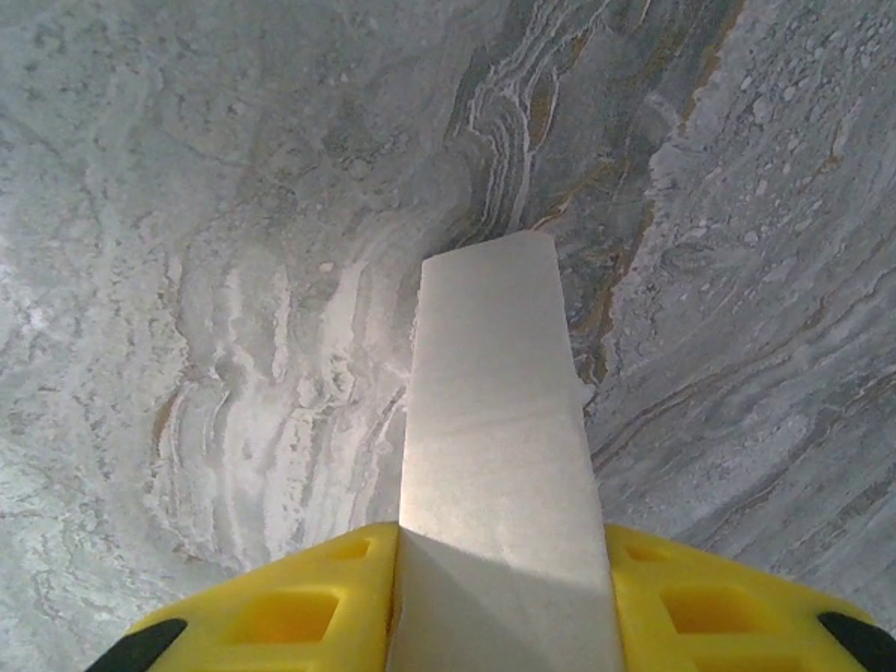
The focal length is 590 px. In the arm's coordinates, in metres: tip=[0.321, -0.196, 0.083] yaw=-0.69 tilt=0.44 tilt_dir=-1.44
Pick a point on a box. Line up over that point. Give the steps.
Box: pixel (493, 408)
Going straight down, the gripper lands at: (401, 294)
Gap right in the image: about 0.006 m
Gap up in the image: about 0.015 m (measured in the arm's xy plane; from this camera angle, the point appears below the landing spot)
Image right, in the arm's axes = (cos(yaw), sin(yaw)) = (cos(-0.69), sin(-0.69)) = (0.771, -0.637)
Image up, in the arm's axes = (-sin(yaw), cos(yaw)) = (0.637, 0.771)
Move = gap right * image right + gap up * image up = 0.006 * (0.771, -0.637) + 0.015 * (0.637, 0.771) = (0.014, 0.008) m
New position = tip + move = (0.321, -0.196) + (0.014, 0.008) = (0.335, -0.188) m
Length of the move = sqrt(0.014^2 + 0.008^2) = 0.016 m
Lined up before the move (within 0.02 m)? 0.016 < 0.02, so yes
